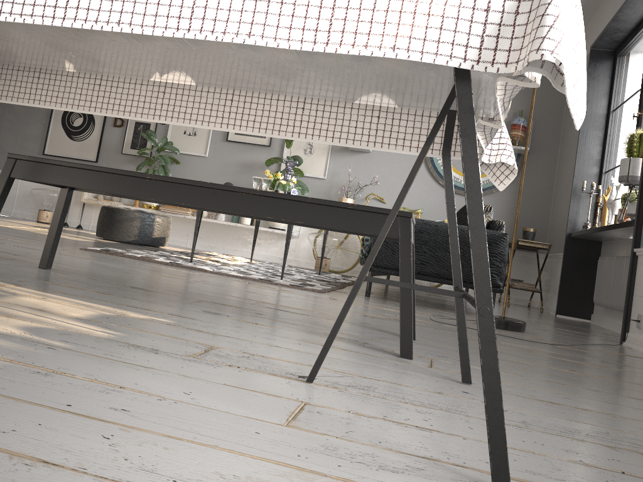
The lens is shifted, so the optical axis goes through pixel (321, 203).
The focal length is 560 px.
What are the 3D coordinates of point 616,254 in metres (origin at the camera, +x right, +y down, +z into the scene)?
(2.51, 0.44, 4.72)

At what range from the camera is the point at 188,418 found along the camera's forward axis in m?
0.88

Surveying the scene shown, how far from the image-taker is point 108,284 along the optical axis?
2298 millimetres

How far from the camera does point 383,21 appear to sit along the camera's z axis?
85 centimetres

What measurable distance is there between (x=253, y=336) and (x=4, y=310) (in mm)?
677

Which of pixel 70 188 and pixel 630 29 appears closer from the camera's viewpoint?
pixel 70 188

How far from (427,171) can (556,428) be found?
5431mm

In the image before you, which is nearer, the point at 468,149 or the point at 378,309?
the point at 468,149

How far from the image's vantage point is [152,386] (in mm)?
1021

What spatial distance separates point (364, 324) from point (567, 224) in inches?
141

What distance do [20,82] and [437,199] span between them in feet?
16.8

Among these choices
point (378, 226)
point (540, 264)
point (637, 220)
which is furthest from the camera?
point (540, 264)

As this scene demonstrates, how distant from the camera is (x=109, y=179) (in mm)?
2015

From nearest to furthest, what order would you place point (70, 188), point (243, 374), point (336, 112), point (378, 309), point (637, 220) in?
point (243, 374), point (336, 112), point (70, 188), point (378, 309), point (637, 220)

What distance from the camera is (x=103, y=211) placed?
5.57 metres

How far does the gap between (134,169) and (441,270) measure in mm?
4832

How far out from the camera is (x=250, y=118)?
174 cm

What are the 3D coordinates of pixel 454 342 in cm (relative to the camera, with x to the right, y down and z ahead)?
(55, 57, 228)

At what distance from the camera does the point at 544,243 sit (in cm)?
543

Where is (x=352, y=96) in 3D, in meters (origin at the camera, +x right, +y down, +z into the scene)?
(0.09, -0.31, 1.60)

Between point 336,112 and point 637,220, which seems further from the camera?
point 637,220

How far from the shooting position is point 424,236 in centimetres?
373

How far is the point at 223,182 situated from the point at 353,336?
17.0 ft
